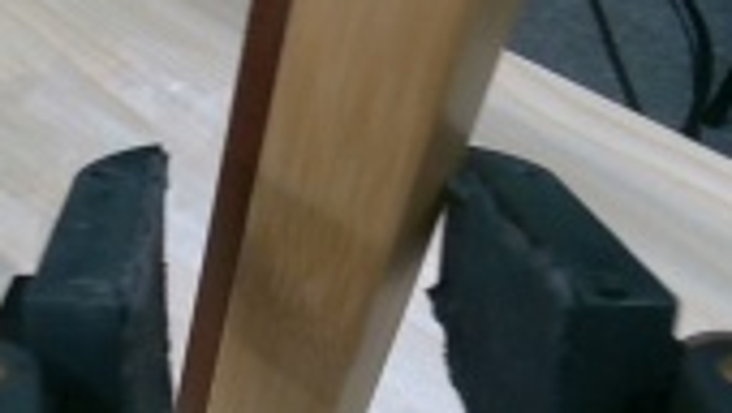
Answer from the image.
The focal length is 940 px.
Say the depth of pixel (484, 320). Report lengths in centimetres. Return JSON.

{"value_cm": 8.9}

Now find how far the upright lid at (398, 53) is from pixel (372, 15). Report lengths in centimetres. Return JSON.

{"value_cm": 0.4}

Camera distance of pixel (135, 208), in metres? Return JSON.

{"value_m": 0.083}

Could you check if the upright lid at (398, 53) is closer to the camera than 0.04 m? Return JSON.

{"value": false}

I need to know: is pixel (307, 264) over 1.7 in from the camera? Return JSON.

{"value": true}

